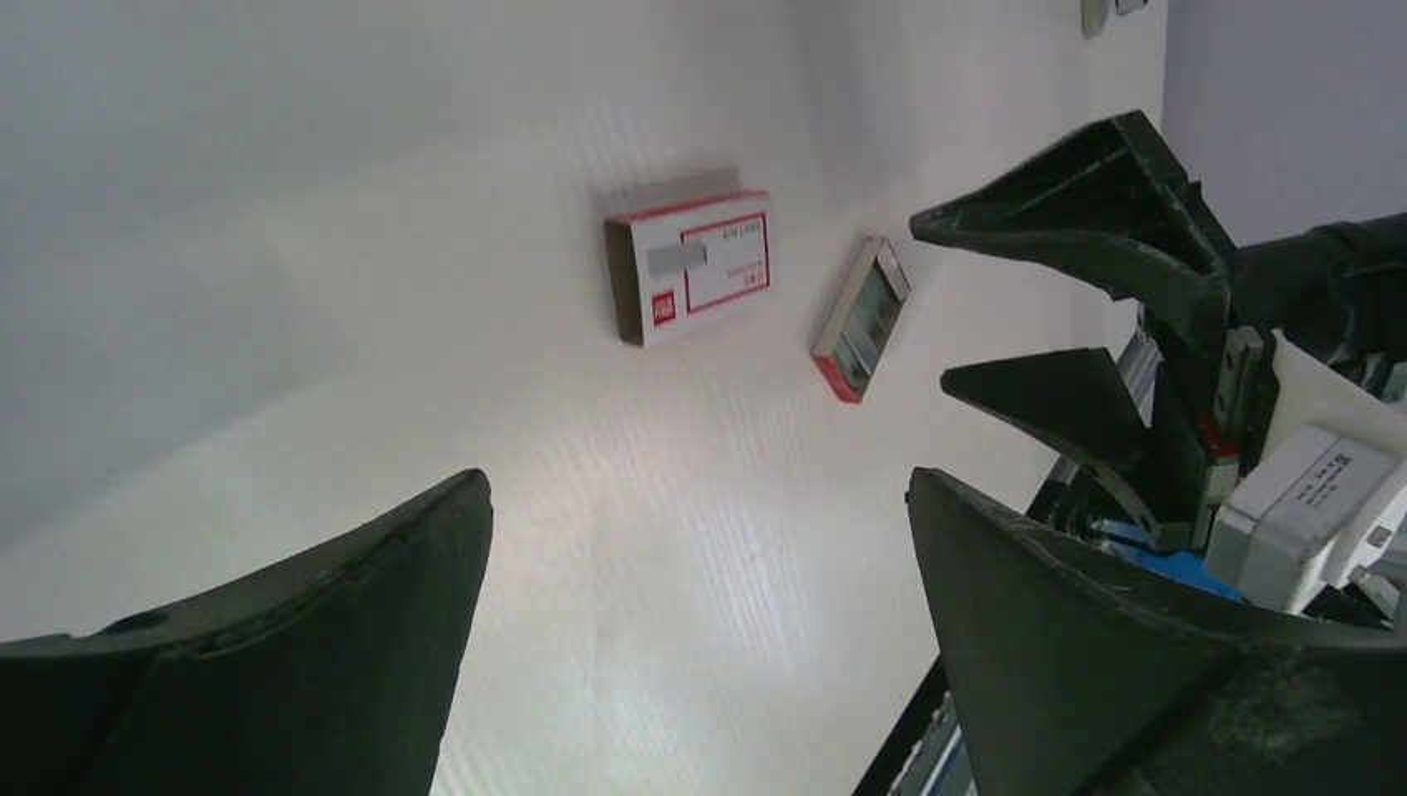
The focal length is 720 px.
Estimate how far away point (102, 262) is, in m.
0.130
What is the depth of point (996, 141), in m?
0.425
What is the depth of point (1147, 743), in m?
0.070
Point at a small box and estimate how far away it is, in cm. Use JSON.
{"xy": [691, 249], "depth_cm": 22.9}
